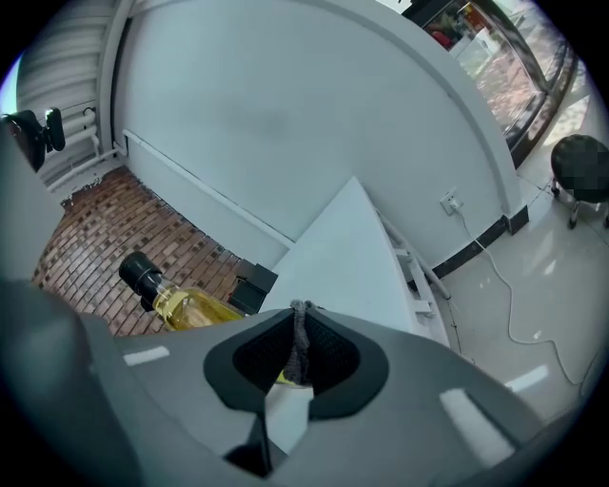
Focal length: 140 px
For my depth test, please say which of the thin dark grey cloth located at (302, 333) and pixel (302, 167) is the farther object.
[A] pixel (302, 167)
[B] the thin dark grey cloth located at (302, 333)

A

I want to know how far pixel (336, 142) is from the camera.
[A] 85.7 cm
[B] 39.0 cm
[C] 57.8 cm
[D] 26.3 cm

B

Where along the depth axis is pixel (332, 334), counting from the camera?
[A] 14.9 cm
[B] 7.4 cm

B

